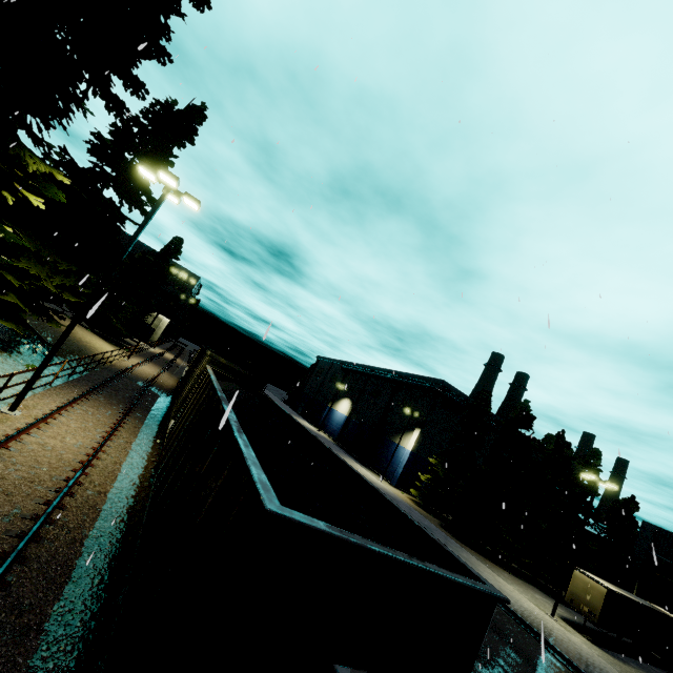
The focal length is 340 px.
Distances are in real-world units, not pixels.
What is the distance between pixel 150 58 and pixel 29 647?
645 inches

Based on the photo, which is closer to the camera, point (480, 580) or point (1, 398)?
point (480, 580)

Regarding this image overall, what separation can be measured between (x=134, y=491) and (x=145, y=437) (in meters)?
5.54

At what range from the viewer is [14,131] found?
9.37 m

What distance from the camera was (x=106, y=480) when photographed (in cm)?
1061

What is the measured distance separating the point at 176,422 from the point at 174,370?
33.9 m

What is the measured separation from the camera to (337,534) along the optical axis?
9.30ft

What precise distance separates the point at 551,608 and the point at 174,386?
117ft

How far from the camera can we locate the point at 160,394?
84.8ft

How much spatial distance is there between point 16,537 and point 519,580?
117ft

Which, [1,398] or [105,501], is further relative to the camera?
[1,398]

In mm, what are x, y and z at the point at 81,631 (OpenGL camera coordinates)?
(-4316, -4992, -5695)

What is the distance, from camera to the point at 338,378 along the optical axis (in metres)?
77.6

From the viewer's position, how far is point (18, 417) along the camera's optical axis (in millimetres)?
11352

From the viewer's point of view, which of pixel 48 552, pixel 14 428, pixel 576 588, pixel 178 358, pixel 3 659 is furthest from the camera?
pixel 178 358

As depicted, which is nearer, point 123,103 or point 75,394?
point 123,103

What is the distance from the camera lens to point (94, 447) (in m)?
12.0

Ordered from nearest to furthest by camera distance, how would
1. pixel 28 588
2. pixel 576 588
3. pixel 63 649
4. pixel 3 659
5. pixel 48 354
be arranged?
pixel 3 659
pixel 63 649
pixel 28 588
pixel 48 354
pixel 576 588

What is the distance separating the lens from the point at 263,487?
9.89 ft

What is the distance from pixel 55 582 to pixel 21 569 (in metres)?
0.62

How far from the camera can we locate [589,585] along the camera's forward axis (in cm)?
2334

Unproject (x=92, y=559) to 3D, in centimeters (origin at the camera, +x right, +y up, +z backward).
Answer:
(-532, -486, -732)

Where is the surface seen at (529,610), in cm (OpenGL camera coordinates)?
(1206, -1712, -2103)
